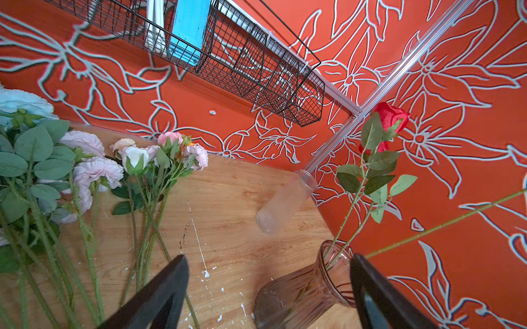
Does the end effector need a leftward or rightward shift to align with the vase seen at (295,298)? Format: JSON
Answer:
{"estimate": "right"}
What's the straight-line gap from fingertip to the pink bloom seen at (86,141) (centimetres)? Format: JSON
Answer:
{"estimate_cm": 43.6}
Would a 10 centimeters advance of the TCP along its approach vector fall short of the red rose seen at (390,113)? Format: JSON
Answer:
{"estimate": true}
Ignoring left-right and up-down, how far ahead of the fingers along the gripper's axis is the vase seen at (295,298) (centimetres)? Format: JSON
Answer:
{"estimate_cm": 12.5}
